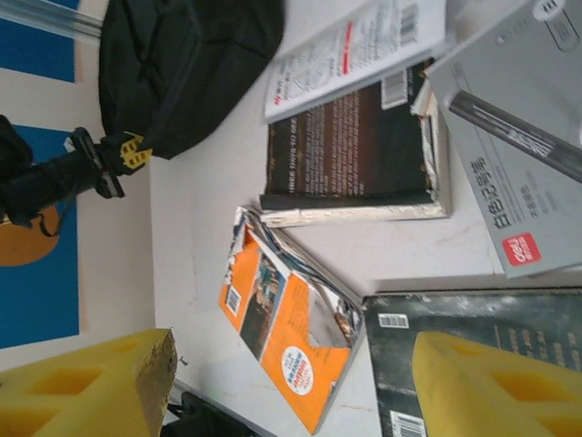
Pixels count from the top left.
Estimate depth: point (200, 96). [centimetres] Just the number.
44.8

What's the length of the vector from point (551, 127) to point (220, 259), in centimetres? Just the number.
42.7

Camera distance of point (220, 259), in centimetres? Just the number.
52.4

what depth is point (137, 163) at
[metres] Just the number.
0.526

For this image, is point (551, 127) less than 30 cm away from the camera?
yes

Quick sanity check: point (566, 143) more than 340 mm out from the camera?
no

